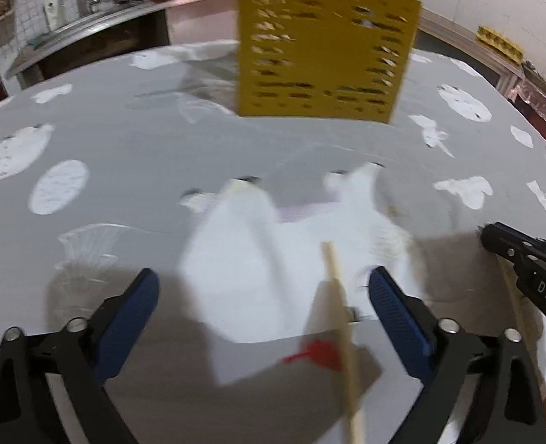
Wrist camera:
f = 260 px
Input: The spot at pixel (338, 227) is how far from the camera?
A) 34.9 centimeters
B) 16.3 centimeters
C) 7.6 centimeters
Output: B
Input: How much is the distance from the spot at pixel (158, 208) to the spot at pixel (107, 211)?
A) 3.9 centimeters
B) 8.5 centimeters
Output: A
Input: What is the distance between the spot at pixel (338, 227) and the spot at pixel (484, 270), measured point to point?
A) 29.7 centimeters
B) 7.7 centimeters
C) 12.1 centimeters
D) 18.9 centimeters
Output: C
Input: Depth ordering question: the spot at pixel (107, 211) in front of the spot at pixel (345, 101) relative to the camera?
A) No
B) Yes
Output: B
